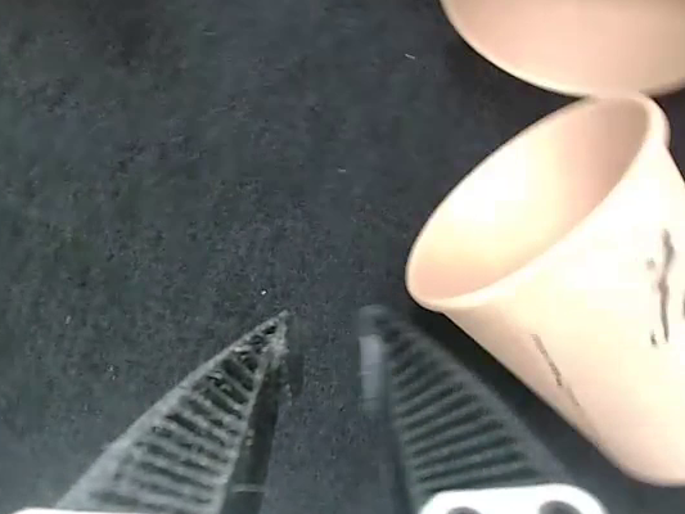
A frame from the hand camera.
Measured from the camera, the spot at pixel [303, 153] is 7.1 inches away.
The spot at pixel [161, 233] is at a depth of 6.9 inches.
Comparing the spot at pixel [388, 375] with the spot at pixel [432, 61], the object at greater depth is the spot at pixel [432, 61].
Depth-wise, of the spot at pixel [190, 483] and the spot at pixel [72, 161], the nearer is the spot at pixel [190, 483].
The depth at the spot at pixel [75, 230] is 6.8 inches.
A straight line from the spot at pixel [72, 161] to the spot at pixel [303, 153] would be 2.7 inches long.
The real-world distance between the spot at pixel [388, 375] and the spot at pixel [432, 61] is approximately 4.6 inches.
